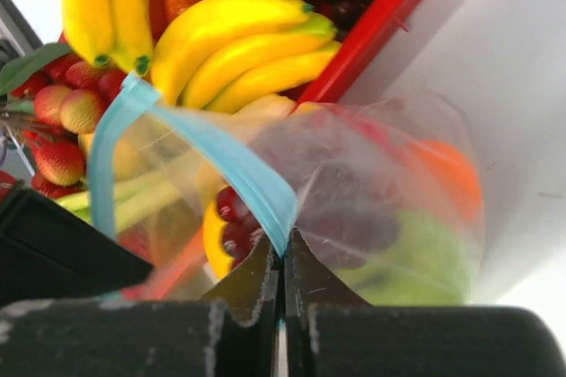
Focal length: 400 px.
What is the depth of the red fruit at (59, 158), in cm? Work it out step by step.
True span ≈ 3.7 cm
Endpoints: (59, 142), (59, 184)
Apparent span = 184 − 142 = 42 px
Distance = focal length × true span / apparent span = 400 × 3.7 / 42 = 35.2 cm
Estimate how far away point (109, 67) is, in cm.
34.6
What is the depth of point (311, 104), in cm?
28.2
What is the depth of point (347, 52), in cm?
27.3
